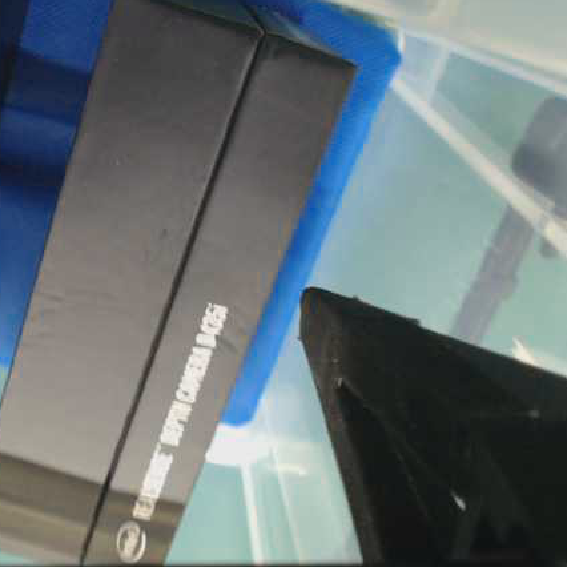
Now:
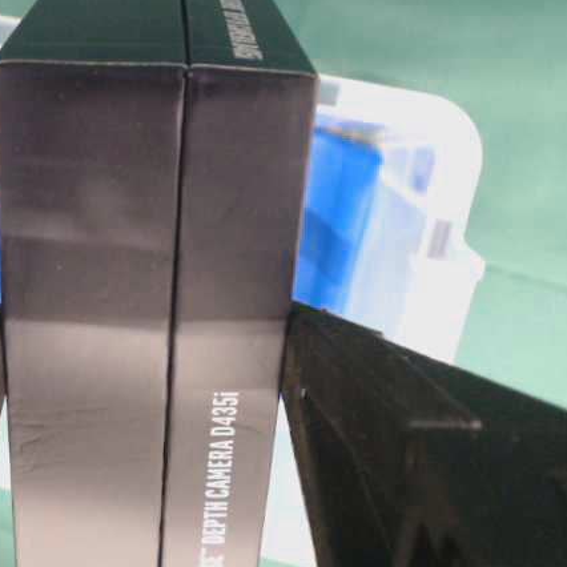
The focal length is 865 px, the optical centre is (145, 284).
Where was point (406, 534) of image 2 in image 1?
on the gripper
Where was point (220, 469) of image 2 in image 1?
moved
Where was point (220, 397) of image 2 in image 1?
moved
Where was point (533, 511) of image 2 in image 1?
on the gripper
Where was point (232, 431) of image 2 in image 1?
moved
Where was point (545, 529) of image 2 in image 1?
on the gripper
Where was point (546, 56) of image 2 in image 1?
out of view
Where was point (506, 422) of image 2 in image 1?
on the gripper
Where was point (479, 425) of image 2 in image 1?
on the gripper
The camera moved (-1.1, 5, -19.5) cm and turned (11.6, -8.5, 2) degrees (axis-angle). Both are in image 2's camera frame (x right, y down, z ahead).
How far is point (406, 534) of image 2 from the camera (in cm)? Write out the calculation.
Match in image 1: it moves with the camera, so can't triangulate
Depth by eye ≈ 9.1 cm
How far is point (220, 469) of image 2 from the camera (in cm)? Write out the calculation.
Match in image 1: it moved, so can't triangulate
Depth by eye ≈ 15.6 cm
